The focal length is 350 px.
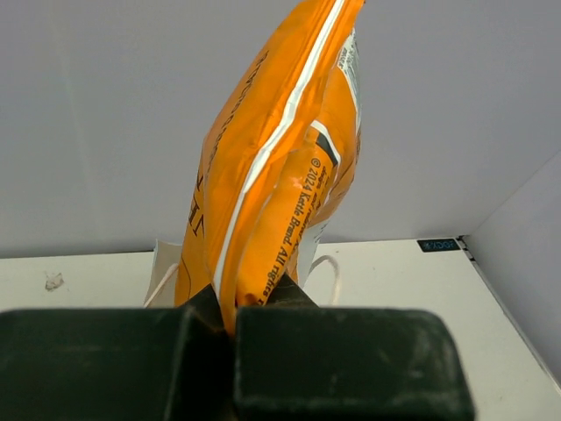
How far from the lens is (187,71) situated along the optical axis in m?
0.391

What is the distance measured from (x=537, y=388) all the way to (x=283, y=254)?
755 mm

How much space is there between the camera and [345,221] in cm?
68.1

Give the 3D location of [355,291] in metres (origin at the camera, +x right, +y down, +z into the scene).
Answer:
(0.155, 0.147, 0.652)

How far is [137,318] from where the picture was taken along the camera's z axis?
0.112ft

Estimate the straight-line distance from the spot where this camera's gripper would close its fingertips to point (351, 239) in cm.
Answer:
61.1

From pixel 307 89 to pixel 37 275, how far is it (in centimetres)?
59.8

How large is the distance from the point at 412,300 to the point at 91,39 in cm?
65.8

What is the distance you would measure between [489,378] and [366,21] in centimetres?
60.9

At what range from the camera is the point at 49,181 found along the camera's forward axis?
0.467 meters

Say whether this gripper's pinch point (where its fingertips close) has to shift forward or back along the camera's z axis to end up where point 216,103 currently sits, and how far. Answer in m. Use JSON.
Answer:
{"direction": "forward", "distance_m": 0.280}

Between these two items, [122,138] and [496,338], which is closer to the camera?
[122,138]

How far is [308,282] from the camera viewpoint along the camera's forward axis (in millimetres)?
644

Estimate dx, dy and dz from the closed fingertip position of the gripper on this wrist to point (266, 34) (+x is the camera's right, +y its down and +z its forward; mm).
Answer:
(-2, -214, 228)

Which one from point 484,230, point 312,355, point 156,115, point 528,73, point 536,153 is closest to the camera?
point 312,355

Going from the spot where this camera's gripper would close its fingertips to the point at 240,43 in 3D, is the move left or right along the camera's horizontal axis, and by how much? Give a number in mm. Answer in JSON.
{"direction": "left", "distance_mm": 32}

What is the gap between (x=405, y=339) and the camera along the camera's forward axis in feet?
0.106

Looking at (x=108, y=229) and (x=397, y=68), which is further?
(x=108, y=229)

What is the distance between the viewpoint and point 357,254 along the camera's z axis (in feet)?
2.343

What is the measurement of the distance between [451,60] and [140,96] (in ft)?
1.314

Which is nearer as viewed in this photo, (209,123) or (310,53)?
(310,53)

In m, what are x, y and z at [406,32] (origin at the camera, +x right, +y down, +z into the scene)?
(0.159, -0.217, 0.408)

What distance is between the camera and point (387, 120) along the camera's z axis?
507 mm

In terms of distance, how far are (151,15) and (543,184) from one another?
750mm

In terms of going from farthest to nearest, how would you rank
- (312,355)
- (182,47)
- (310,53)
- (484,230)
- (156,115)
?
(484,230), (156,115), (182,47), (310,53), (312,355)

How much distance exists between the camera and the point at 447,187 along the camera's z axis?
0.665m

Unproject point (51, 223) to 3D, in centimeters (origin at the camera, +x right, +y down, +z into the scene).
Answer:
(-34.4, 1.4, 52.6)
